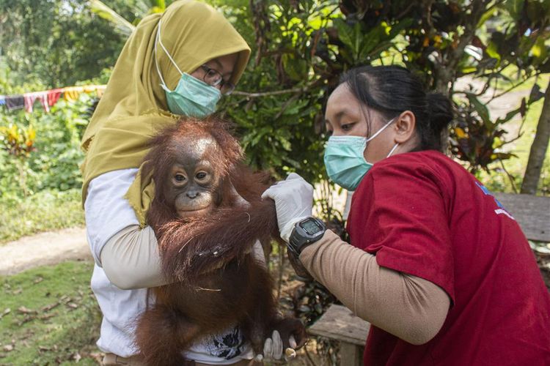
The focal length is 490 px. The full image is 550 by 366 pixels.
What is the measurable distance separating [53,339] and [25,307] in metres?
0.94

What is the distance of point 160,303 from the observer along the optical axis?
1759mm

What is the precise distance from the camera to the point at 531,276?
1.37 m

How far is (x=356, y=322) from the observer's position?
8.29 feet

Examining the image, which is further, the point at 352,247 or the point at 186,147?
the point at 186,147

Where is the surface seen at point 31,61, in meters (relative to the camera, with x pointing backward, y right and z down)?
(-19.92, -9.94, -4.95)

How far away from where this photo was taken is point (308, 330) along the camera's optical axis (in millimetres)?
2479

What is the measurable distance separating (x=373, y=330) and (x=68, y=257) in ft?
20.0

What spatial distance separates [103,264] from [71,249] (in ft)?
20.1

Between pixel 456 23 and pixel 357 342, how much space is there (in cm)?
233

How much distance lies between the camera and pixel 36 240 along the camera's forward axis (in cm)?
747

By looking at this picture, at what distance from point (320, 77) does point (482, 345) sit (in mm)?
2333

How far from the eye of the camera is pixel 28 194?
30.7 feet

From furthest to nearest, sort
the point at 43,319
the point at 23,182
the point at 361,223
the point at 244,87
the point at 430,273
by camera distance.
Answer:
the point at 23,182
the point at 43,319
the point at 244,87
the point at 361,223
the point at 430,273

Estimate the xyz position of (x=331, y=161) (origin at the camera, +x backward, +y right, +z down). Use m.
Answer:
(-1.87, 0.22, -0.08)

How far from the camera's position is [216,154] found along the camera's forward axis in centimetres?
174

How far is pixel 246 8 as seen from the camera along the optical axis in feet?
12.4

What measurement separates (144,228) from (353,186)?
83 centimetres

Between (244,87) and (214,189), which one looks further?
(244,87)

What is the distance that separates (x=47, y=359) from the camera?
4230 millimetres

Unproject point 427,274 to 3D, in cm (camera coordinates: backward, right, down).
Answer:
(-118, 37, 22)

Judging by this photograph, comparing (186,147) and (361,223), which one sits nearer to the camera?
(361,223)

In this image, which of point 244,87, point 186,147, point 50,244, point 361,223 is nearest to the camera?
point 361,223
